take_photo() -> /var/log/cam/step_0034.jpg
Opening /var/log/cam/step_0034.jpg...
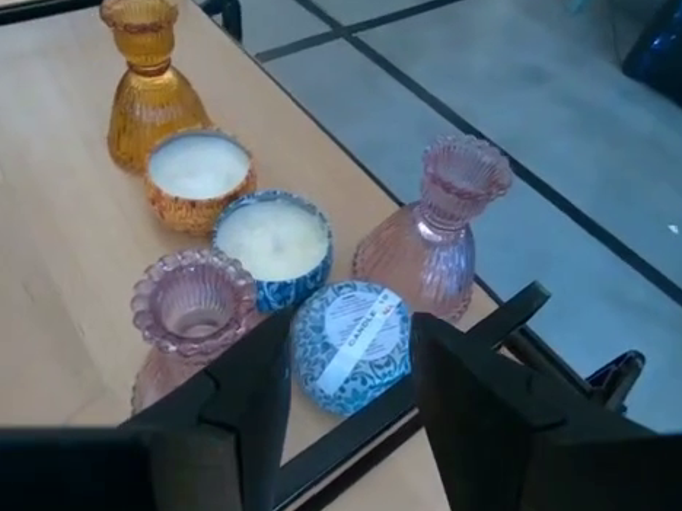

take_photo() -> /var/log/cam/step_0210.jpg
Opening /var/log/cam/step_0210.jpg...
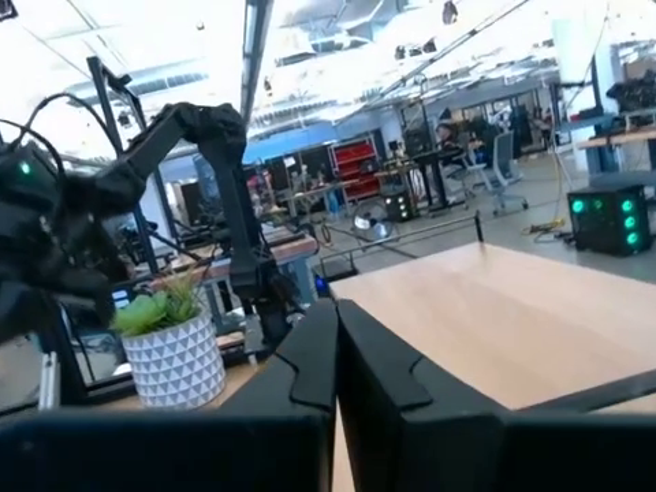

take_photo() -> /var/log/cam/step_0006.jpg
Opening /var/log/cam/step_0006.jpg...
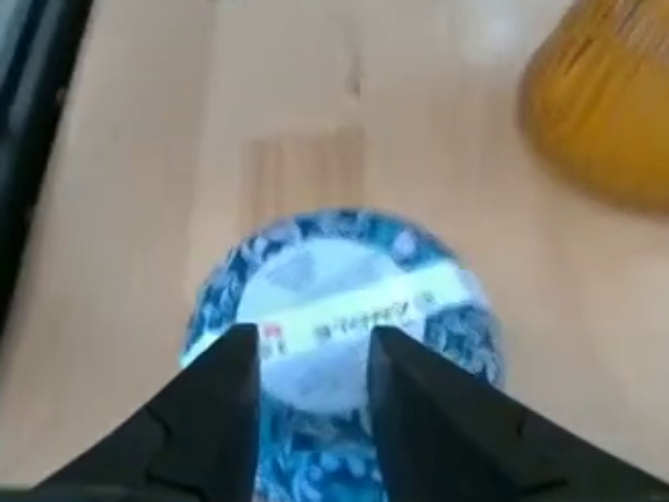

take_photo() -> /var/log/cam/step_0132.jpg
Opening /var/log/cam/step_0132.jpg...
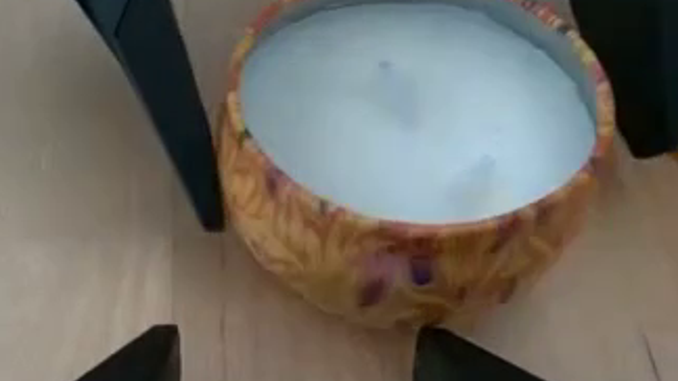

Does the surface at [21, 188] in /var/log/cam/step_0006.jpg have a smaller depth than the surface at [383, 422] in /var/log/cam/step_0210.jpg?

no

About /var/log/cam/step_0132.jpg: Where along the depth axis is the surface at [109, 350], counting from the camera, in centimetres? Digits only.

11

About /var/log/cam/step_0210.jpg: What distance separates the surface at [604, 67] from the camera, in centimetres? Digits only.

422

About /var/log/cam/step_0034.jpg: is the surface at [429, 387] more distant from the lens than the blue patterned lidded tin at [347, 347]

no

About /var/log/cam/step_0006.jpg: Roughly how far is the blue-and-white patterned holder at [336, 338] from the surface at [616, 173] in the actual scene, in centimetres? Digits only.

9

